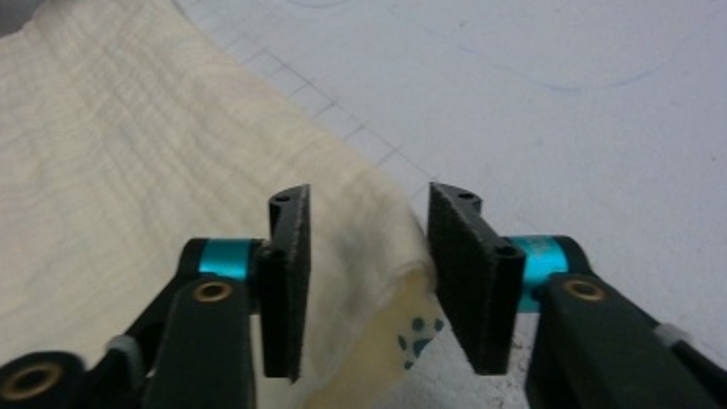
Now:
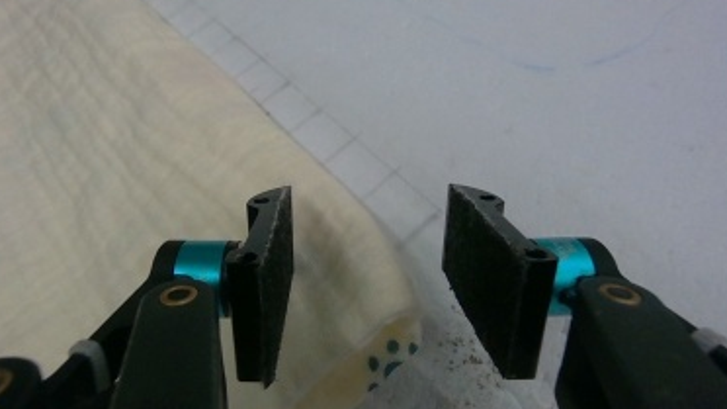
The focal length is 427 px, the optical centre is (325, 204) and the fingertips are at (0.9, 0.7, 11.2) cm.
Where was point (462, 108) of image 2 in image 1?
[494, 124]
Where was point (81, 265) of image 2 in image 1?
[146, 258]
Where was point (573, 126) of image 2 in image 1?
[599, 138]
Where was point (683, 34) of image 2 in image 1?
[698, 59]
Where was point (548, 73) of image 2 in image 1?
[573, 93]
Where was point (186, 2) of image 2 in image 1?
[240, 36]
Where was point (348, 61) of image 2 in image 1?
[388, 85]
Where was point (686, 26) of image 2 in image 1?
[702, 52]
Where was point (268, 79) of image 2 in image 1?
[316, 99]
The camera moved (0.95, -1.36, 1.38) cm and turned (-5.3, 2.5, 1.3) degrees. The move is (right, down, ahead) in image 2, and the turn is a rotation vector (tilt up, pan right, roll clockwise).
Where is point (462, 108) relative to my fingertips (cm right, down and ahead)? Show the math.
Same point in image 1: (494, 124)
Lens distortion: small
With the camera's turn undone = (494, 124) rotated by (5.3, -2.5, -1.3) degrees = (474, 80)
Parallax in y = 80 − 108 = -28 px
Pixels from centre = 80 − 204 = -124 px
Depth = (focal length × move down − pixels from centre × move ahead) / parallax = (427 × (-1.36) − (-124) × 1.38) / (-28) = (-580.72 − (-171.12)) / (-28) = -409.6 / (-28) = 14.6 cm
Right of the camera = (x − centre x) × depth / focal length = (462 − 325) × 14.6 / 427 = 4.7 cm
Down from the camera = (y − centre y) × depth / focal length = (108 − 204) × 14.6 / 427 = -3.3 cm
Offset = (right, down, depth) − fingertips = (4.7, -3.3, 14.6) − (0.9, 0.7, 11.2) = (3.8, -4.0, 3.4) cm
Between the fingers? no
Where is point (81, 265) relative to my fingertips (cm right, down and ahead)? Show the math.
Same point in image 1: (146, 258)
Lens distortion: small
With the camera's turn undone = (146, 258) rotated by (5.3, -2.5, -1.3) degrees = (126, 223)
Parallax in x = 126 − 81 = 45 px
Pixels from centre = 126 − 325 = -199 px
Depth = (focal length × move right − pixels from centre × move ahead) / parallax = (427 × 0.95 − (-199) × 1.38) / 45 = (405.65 − (-274.62)) / 45 = 680.27 / 45 = 15.1 cm
Right of the camera = (x − centre x) × depth / focal length = (81 − 325) × 15.1 / 427 = -8.6 cm
Down from the camera = (y − centre y) × depth / focal length = (265 − 204) × 15.1 / 427 = 2.2 cm
Offset = (right, down, depth) − fingertips = (-8.6, 2.2, 15.1) − (0.9, 0.7, 11.2) = (-9.5, 1.5, 3.9) cm
Between the fingers? no
